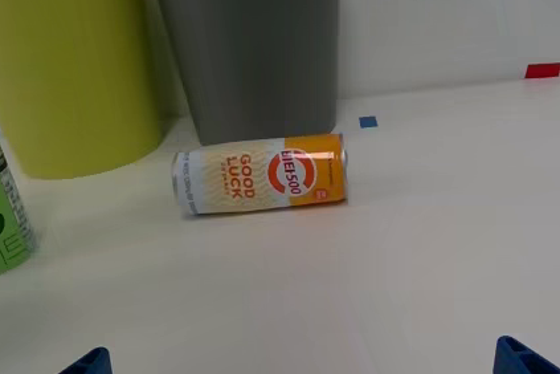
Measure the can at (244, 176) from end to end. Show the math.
True span ~ 12.9 cm
Edge pixels: (174, 183), (344, 167)
Span in the image = sqrt((344 - 174)**2 + (183 - 167)**2) = 171 px
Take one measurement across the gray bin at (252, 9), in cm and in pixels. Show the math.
True span ~ 16.9 cm
Edge pixels: (166, 25), (338, 8)
Span in the image = sqrt((338 - 166)**2 + (25 - 8)**2) = 173 px
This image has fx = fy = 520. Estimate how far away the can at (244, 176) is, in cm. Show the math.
Depth = focal length * true span / span in the image = 520 * 12.9 / 171 = 39.2 cm
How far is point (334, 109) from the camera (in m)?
0.570
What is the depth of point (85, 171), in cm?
53.1
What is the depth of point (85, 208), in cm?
45.9
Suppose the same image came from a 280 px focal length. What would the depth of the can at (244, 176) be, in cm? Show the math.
Depth = focal length * true span / span in the image = 280 * 12.9 / 171 = 21.1 cm
